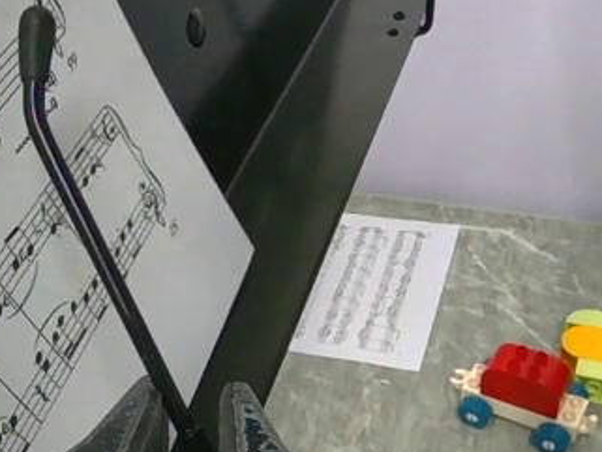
<question>Which of the two, the spot at x=379, y=53 or the spot at x=263, y=182, is further from the camera? Answer in a sentence.</question>
<answer>Out of the spot at x=379, y=53 and the spot at x=263, y=182, the one further from the camera is the spot at x=379, y=53.</answer>
<question>Would you say the spot at x=501, y=366 or the spot at x=417, y=160 is farther from the camera? Answer in a sentence.</question>
<answer>Between the spot at x=501, y=366 and the spot at x=417, y=160, the more distant from the lens is the spot at x=417, y=160.</answer>
<question>Which has more distance from the camera: the spot at x=42, y=231 or the spot at x=317, y=445? Answer in a sentence.</question>
<answer>Given the spot at x=317, y=445 and the spot at x=42, y=231, the farther one from the lens is the spot at x=317, y=445.</answer>
<question>What's the depth of the spot at x=407, y=287 in this frame? Answer in a sentence.</question>
<answer>From the lens, the spot at x=407, y=287 is about 830 millimetres away.</answer>
